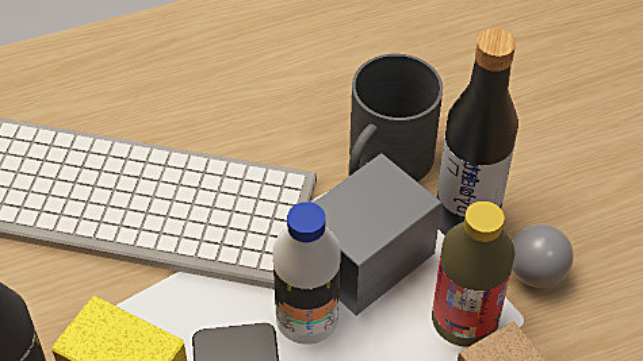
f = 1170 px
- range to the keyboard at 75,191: 1.09 m
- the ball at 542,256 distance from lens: 1.01 m
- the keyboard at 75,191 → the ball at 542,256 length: 0.43 m
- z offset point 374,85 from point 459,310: 0.15 m
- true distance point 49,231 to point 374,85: 0.33 m
